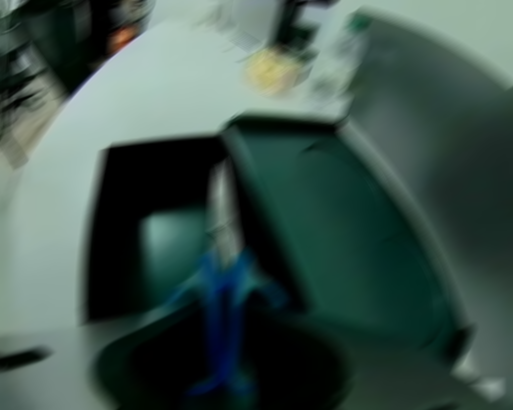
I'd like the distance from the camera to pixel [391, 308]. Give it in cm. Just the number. 9.4
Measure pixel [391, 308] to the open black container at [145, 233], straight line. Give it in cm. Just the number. 19.5
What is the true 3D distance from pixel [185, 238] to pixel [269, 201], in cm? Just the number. 8.6
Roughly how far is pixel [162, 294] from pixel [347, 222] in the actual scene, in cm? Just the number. 14.8
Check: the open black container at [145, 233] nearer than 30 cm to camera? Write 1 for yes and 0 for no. 1
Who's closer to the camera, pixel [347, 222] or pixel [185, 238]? pixel [347, 222]
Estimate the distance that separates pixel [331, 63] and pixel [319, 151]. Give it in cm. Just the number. 28.1
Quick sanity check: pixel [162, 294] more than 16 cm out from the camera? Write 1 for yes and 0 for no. 0
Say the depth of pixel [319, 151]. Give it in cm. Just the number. 16.9
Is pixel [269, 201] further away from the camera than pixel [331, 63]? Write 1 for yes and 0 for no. 0
